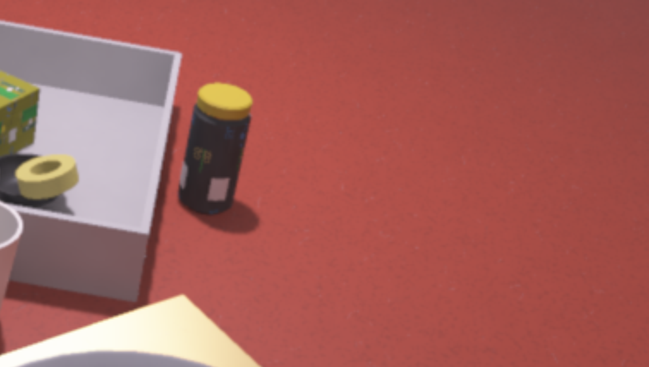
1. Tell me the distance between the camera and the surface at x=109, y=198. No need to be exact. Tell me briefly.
Depth: 1104 millimeters.
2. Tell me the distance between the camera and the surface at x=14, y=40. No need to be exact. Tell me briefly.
Depth: 1253 millimeters.
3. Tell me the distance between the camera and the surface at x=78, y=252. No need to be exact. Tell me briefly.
Depth: 942 millimeters.
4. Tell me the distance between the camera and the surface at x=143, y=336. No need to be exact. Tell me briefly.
Depth: 548 millimeters.
